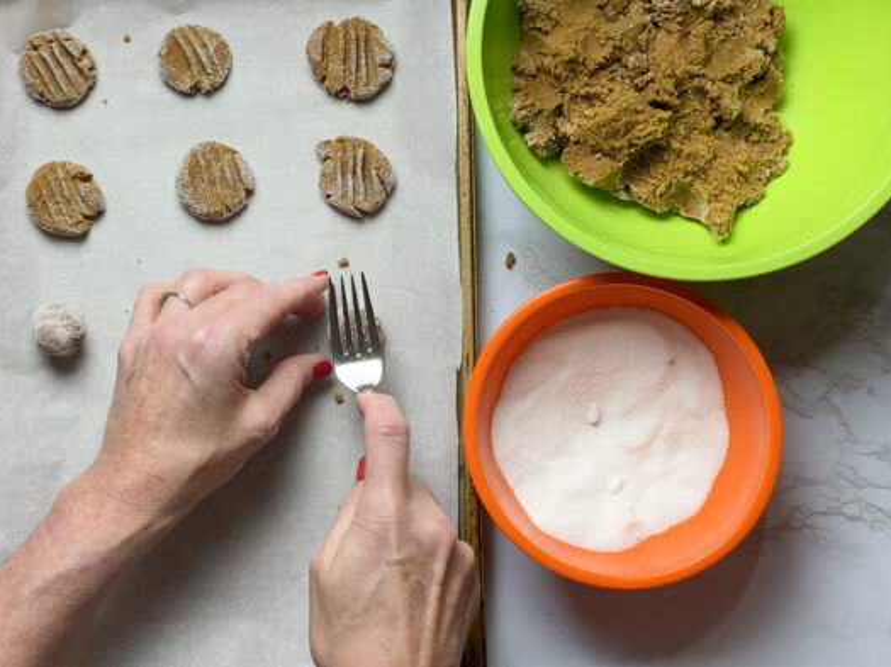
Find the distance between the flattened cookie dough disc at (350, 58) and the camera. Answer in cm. 59.4 cm.
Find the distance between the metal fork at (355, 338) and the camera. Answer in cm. 58.3 cm.
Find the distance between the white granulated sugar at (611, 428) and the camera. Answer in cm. 58.3 cm.
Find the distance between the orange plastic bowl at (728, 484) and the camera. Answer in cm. 57.2 cm.
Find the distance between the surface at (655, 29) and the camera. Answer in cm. 55.5 cm.
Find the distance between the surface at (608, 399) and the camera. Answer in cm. 58.4 cm.
